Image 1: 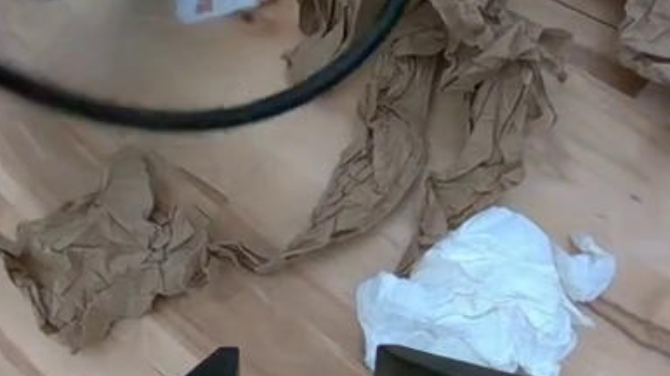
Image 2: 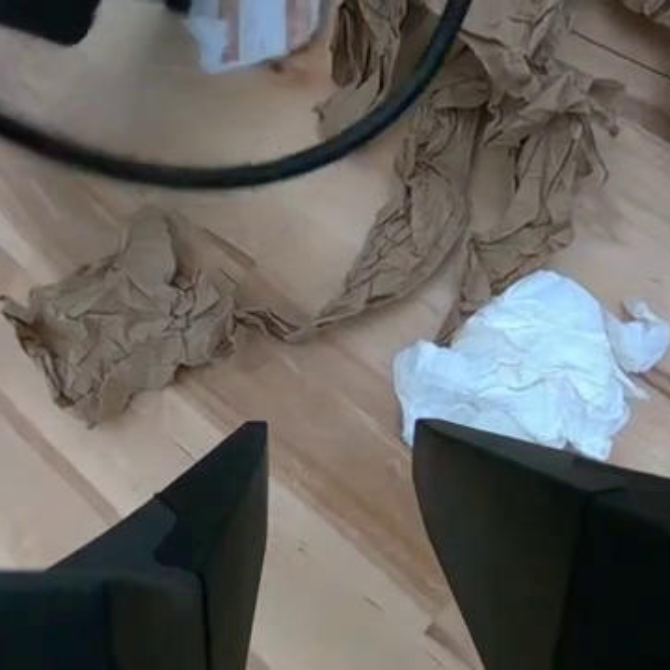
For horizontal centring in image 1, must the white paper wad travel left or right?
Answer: Left.
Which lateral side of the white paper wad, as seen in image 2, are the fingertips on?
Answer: Left.
